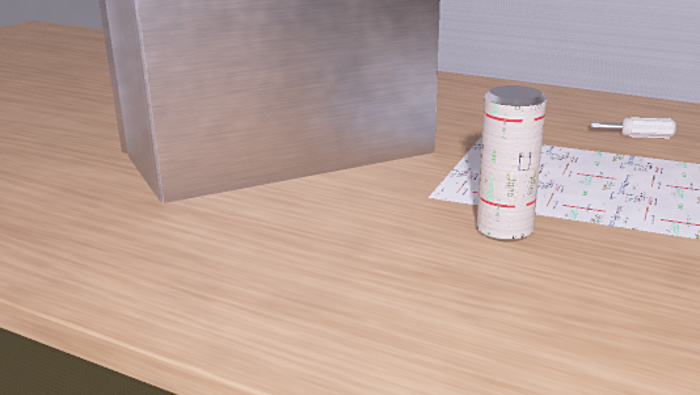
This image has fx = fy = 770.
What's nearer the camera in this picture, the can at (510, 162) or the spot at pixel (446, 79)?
The can at (510, 162)

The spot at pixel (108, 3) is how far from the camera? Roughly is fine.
847 mm

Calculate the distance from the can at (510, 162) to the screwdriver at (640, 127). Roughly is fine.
371 mm

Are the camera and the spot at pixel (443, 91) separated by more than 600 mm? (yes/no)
Yes

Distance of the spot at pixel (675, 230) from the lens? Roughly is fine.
722 mm

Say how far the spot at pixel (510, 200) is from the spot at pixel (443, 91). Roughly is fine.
525 mm

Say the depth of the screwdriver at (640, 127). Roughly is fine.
961 mm

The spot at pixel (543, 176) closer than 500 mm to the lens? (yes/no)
No

